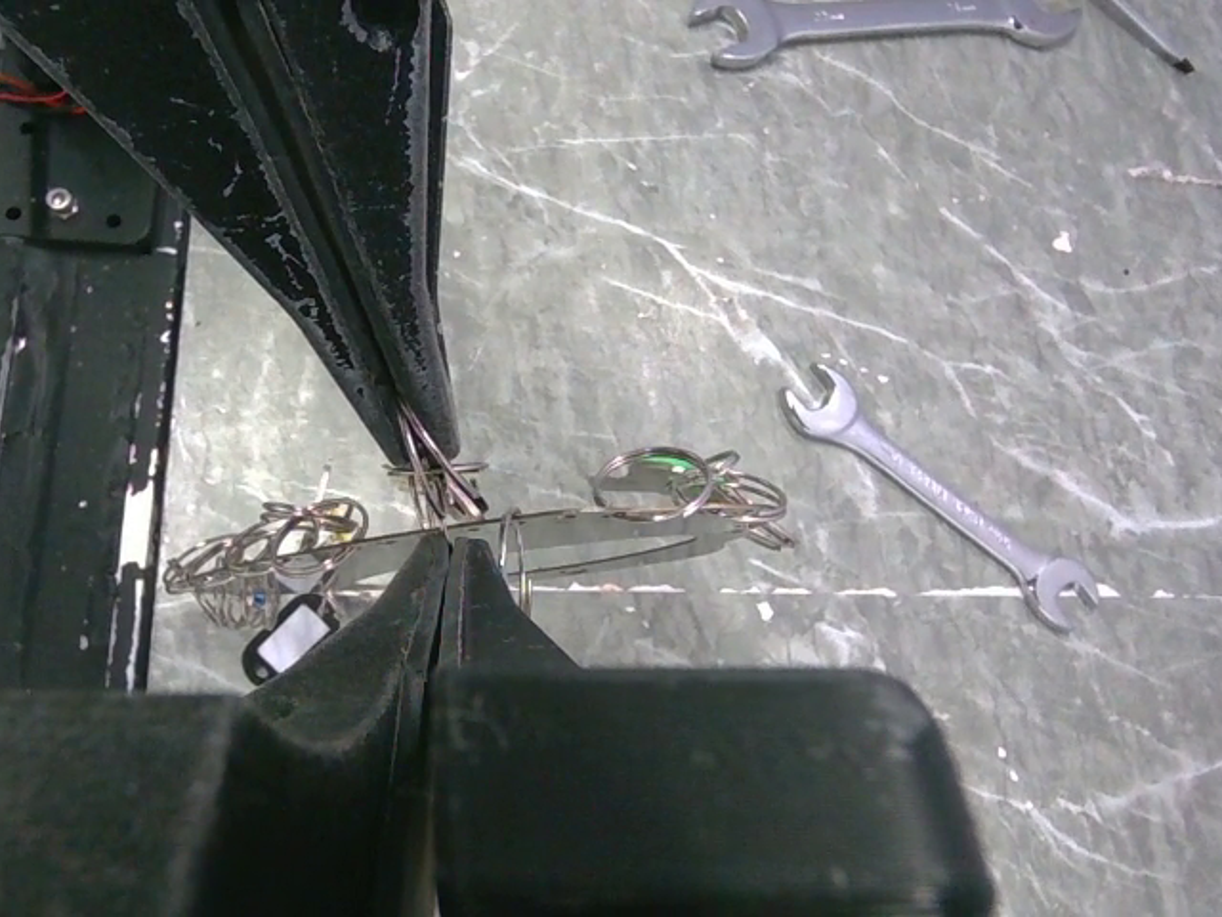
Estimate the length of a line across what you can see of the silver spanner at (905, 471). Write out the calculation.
Actual size ~ 14.1 cm
Opposite edges: (819, 403), (1061, 593)
Size in the image = sqrt((1061 - 819)**2 + (593 - 403)**2) = 308 px
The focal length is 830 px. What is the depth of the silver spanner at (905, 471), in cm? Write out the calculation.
Distance from the camera = focal length * actual size / size in the image = 830 * 14.1 / 308 = 38.0 cm
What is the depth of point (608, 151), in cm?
39.9
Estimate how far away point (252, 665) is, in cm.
32.1
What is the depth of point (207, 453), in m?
0.34
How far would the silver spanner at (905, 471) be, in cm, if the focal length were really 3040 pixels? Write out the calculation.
Distance from the camera = focal length * actual size / size in the image = 3040 * 14.1 / 308 = 139.2 cm
